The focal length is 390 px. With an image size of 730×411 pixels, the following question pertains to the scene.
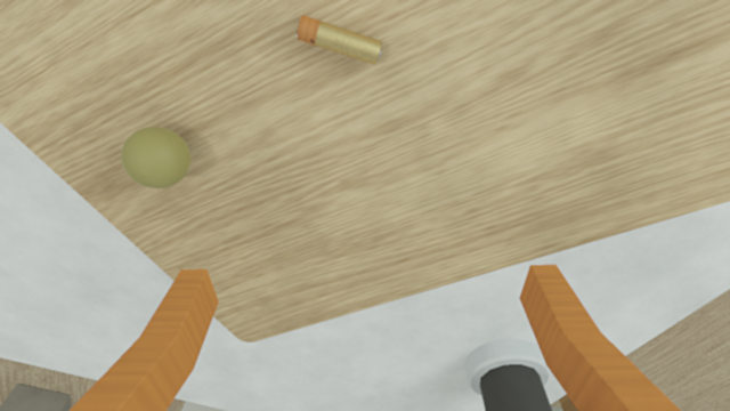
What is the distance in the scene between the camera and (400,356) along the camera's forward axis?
0.45 meters

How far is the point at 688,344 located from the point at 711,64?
1.67 m

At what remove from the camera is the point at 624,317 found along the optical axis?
0.40 metres

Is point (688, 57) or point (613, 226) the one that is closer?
point (688, 57)

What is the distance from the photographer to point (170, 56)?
0.25 m

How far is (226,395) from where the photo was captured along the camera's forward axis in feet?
1.68

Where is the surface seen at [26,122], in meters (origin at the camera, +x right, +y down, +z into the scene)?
(-0.244, -0.060, 0.283)

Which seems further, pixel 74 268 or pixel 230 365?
pixel 230 365

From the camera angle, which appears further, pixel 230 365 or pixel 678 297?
pixel 230 365

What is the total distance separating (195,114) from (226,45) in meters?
0.06

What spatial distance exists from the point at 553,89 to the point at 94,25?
296 mm

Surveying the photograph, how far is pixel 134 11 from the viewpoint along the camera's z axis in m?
0.24

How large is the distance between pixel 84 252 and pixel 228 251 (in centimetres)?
13.6

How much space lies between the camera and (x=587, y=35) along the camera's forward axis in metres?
0.24

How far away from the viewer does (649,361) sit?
60.03 inches

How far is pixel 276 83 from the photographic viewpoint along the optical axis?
0.861 feet

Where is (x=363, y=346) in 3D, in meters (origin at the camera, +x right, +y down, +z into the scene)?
(-0.002, 0.158, 0.441)
